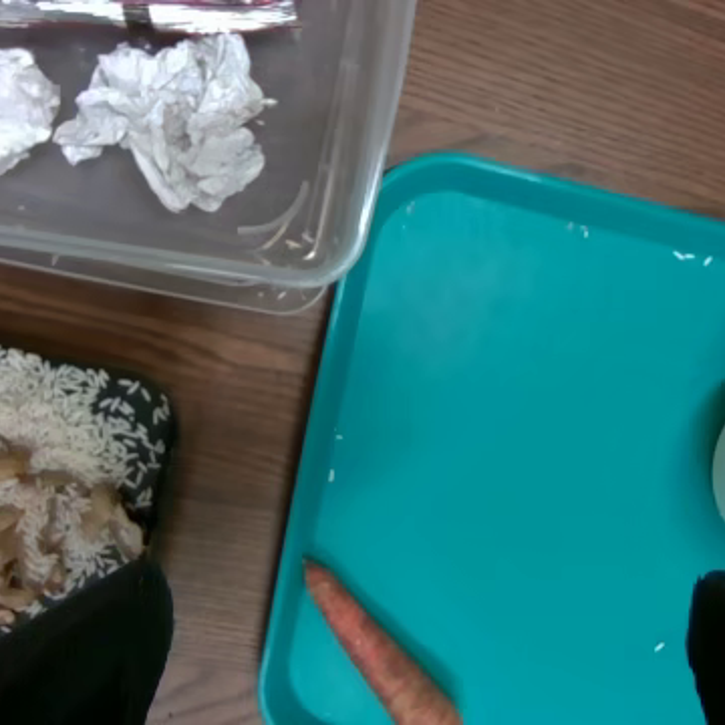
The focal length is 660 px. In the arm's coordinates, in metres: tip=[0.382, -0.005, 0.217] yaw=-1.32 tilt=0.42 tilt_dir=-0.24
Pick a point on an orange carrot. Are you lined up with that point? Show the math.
Orange carrot: pixel (381, 649)
Spot straight below the gripper: (334, 396)
Gap right in the image: about 0.021 m
Gap up in the image: about -0.120 m
Image right, in the arm's axes = (cos(yaw), sin(yaw)) = (cos(-1.32), sin(-1.32)) = (0.248, -0.969)
Image up, in the arm's axes = (-sin(yaw), cos(yaw)) = (0.969, 0.248)
Move = gap right * image right + gap up * image up = 0.021 * (0.248, -0.969) + (-0.120) * (0.969, 0.248) = (-0.111, -0.050) m
New position = tip + move = (0.382, -0.005) + (-0.111, -0.050) = (0.271, -0.055) m
Distance to move = sqrt((-0.111)^2 + (-0.050)^2) = 0.122 m
Lined up (within 0.02 m)? 0.122 >= 0.02, so no
